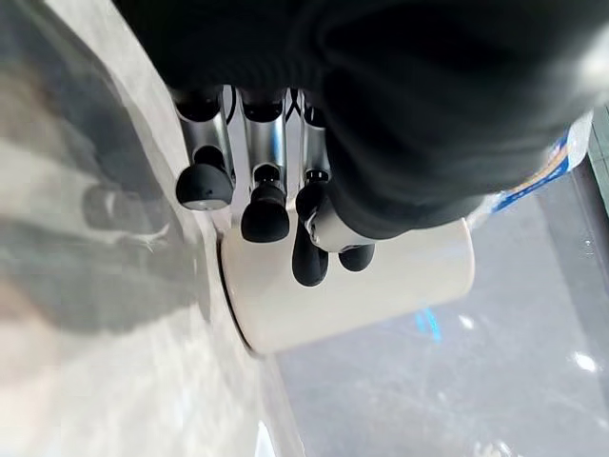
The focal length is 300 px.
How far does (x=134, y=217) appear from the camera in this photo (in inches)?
3.70

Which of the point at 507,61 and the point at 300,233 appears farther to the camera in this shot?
the point at 300,233

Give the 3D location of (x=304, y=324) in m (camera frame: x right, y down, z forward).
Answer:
(-0.003, 0.047, 0.177)

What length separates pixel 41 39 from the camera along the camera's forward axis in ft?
0.24

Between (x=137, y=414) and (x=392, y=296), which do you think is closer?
(x=137, y=414)

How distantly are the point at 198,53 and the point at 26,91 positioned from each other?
3.8cm

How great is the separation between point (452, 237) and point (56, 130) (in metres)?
0.18

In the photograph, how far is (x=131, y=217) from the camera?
0.09 m

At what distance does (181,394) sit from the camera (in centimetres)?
9.0

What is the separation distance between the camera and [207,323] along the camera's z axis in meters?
0.13

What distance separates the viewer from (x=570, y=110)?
0.143ft

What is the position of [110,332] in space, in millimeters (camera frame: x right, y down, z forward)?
(-45, 20, 68)

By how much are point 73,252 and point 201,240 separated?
9.3 centimetres

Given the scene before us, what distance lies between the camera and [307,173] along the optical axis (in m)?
0.15

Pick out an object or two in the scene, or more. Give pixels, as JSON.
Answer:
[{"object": "cream cup", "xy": [381, 296]}]

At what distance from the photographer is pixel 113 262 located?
0.08 metres

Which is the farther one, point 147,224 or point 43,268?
point 147,224

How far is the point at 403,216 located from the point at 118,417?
76mm
